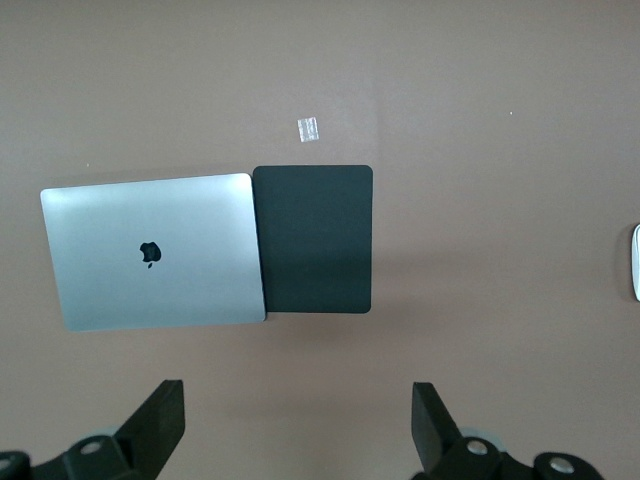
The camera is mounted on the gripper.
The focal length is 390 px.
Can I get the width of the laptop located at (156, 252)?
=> It measures about 20.8 cm.
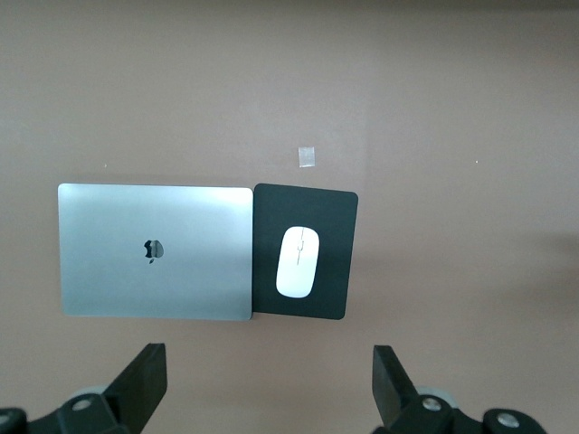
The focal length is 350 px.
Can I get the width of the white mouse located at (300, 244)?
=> It measures about 5.7 cm.
